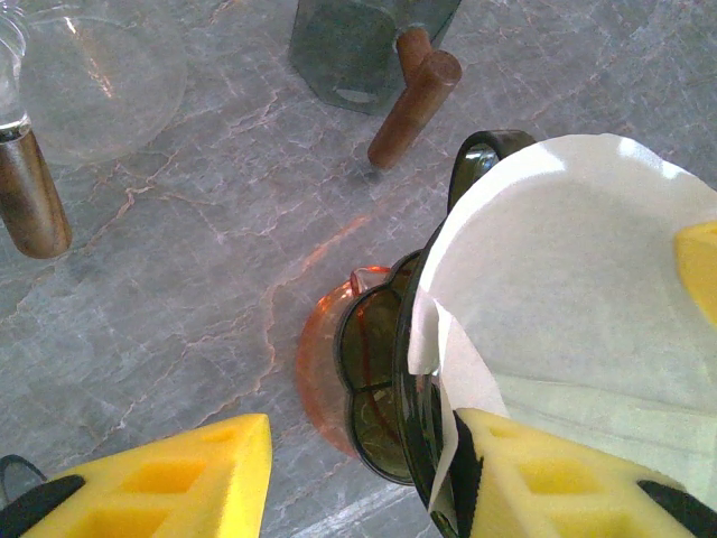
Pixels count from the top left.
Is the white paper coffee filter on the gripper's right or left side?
right
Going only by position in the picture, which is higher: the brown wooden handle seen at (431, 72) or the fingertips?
the brown wooden handle seen at (431, 72)
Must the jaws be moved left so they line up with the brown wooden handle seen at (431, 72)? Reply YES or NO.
NO
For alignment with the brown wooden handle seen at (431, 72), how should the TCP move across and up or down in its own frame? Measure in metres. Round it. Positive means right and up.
[0.03, 0.07]
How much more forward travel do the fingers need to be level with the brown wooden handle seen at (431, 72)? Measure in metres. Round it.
0.15
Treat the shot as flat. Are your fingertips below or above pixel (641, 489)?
above
